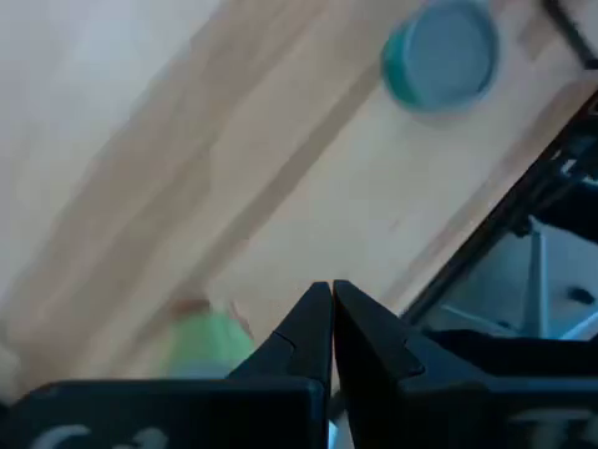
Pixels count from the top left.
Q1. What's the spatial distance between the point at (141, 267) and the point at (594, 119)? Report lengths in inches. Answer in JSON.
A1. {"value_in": 12.9}

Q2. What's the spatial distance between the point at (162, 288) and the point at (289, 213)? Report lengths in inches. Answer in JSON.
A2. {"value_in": 3.8}

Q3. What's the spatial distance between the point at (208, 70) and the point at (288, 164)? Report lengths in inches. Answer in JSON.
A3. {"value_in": 2.9}

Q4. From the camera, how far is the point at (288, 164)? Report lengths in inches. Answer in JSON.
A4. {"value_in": 10.4}

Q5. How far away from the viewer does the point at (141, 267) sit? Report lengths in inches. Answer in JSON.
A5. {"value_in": 10.1}

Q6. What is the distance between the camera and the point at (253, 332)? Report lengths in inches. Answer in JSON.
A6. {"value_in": 11.1}

